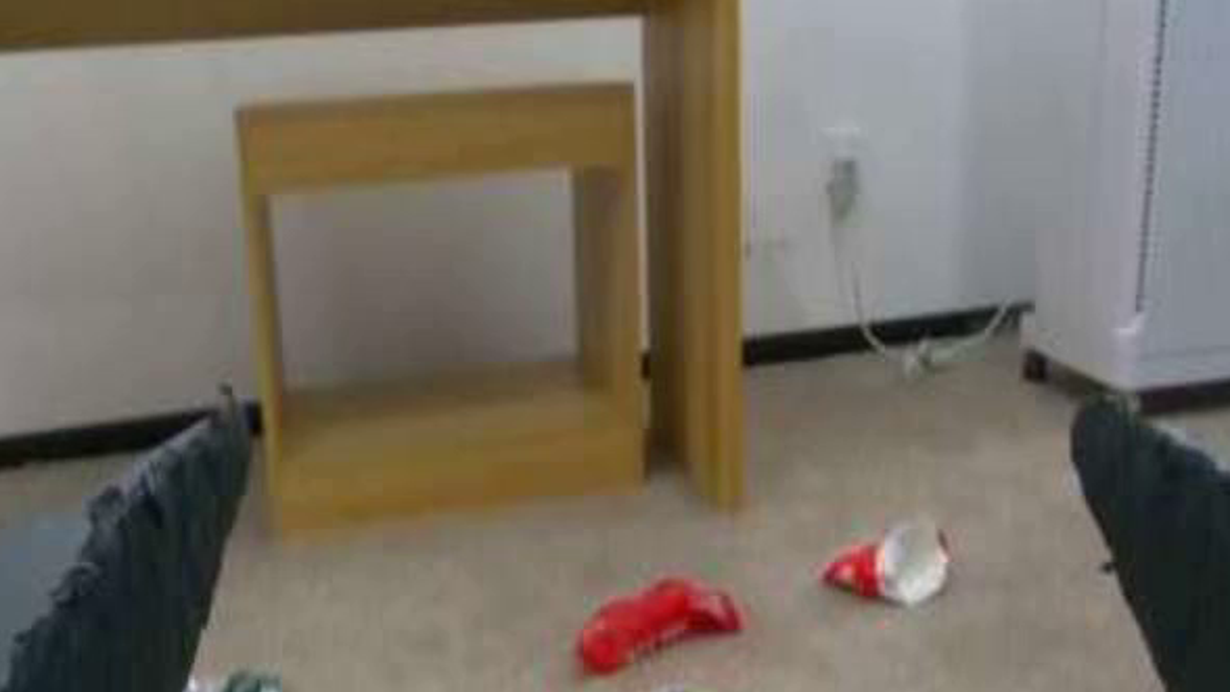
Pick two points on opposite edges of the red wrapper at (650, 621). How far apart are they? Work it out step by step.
Actual span ≈ 20.1 cm
Edges: (576, 646), (730, 596)
Span in the image = √((730 - 576)² + (646 - 596)²) = 162 px
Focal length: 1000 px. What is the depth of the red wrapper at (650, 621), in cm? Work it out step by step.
Depth = focal length · actual span / span in the image = 1000 · 20.1 / 162 = 124.1 cm
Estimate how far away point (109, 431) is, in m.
1.885
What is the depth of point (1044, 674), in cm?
110.3
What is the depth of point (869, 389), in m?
2.014
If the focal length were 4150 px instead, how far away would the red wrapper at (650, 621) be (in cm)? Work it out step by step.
Depth = focal length · actual span / span in the image = 4150 · 20.1 / 162 = 514.9 cm
